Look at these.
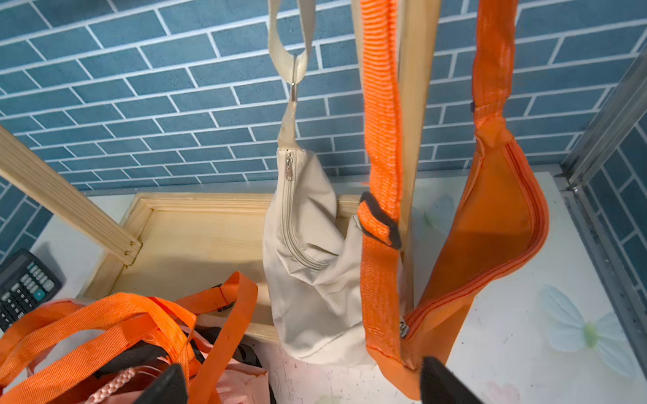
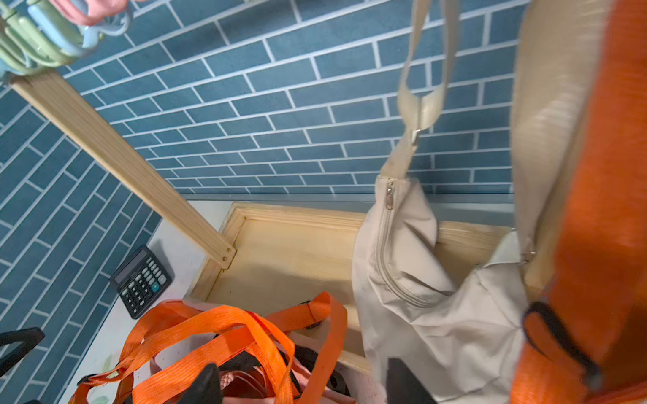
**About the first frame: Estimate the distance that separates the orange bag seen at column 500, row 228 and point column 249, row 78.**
around 15.8 inches

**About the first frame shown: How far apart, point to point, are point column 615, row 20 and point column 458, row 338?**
around 16.4 inches

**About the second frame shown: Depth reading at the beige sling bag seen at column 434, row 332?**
around 13.6 inches

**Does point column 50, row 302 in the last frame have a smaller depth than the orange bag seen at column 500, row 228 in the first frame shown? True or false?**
false

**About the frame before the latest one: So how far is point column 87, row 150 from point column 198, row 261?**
around 14.9 inches

